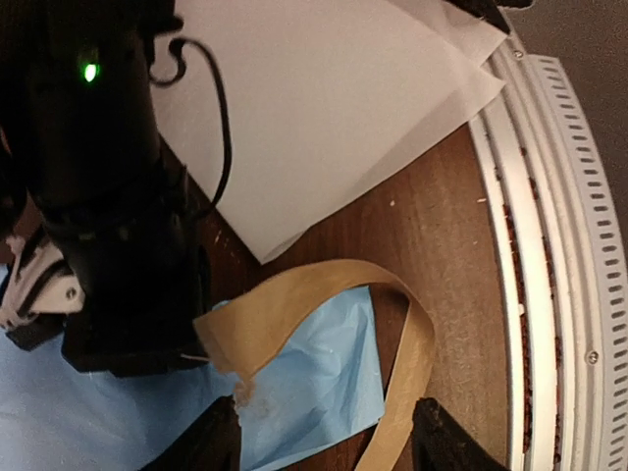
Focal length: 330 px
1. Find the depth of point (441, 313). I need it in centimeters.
21.3 cm
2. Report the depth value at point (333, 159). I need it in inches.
9.4 in
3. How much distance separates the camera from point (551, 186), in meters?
0.220 m
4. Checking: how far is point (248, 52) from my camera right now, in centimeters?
27.2 cm
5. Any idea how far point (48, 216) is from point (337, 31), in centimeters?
28.5 cm
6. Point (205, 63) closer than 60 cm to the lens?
yes
